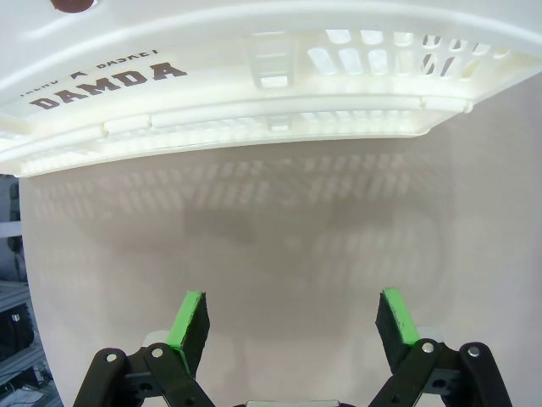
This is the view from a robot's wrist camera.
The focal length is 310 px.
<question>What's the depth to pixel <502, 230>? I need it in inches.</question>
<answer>About 8.4 inches.</answer>
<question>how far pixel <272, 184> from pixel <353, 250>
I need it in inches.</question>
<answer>Roughly 3.1 inches.</answer>
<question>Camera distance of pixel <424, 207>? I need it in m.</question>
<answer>It's roughly 0.218 metres from the lens.</answer>
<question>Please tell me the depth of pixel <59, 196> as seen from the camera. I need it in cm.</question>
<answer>Pixel <59, 196> sits about 23.6 centimetres away.</answer>
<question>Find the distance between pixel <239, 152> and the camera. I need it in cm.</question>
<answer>It's roughly 22.5 centimetres from the lens.</answer>
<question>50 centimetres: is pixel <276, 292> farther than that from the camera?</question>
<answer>No.</answer>
